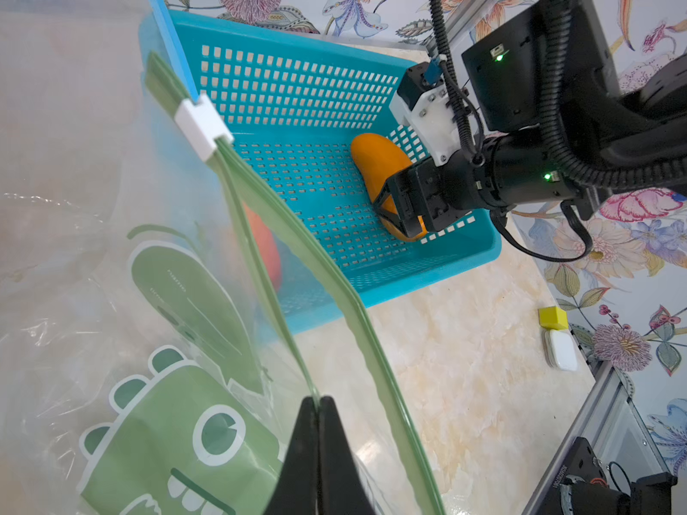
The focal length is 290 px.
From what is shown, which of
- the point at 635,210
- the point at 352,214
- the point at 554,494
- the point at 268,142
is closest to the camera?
the point at 268,142

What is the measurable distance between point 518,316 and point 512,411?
0.482 feet

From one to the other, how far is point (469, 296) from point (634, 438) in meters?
0.45

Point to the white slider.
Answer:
(202,125)

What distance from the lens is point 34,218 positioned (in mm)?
216

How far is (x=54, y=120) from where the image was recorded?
24.1 cm

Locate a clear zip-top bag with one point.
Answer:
(178,401)

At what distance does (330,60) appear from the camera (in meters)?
0.32

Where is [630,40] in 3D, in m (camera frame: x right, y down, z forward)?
(0.450, -0.322, 0.490)

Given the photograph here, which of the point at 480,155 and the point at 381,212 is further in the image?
the point at 381,212

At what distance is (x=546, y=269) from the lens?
2.211ft

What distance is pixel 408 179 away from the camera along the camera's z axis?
29.4cm

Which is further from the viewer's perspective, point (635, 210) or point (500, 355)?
point (635, 210)

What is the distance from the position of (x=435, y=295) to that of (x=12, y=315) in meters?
0.45

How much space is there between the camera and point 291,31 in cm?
46.6

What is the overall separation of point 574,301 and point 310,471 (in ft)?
2.50

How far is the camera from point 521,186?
0.23 m

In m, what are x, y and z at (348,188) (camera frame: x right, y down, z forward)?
(0.005, -0.090, 0.398)

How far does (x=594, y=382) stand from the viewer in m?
0.59
